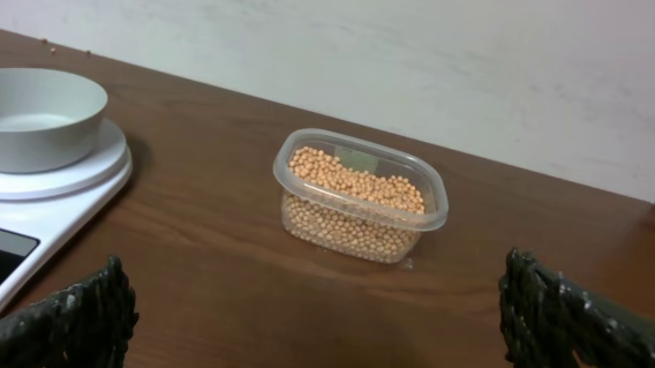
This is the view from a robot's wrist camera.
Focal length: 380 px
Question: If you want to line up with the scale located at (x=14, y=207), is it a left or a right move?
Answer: Left.

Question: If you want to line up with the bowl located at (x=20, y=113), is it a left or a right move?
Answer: Left.

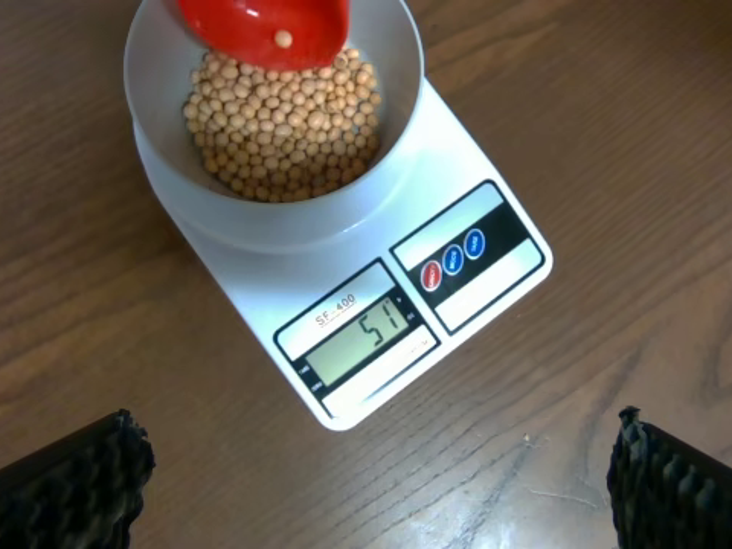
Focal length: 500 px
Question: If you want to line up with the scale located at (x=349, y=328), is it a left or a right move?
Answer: Left.

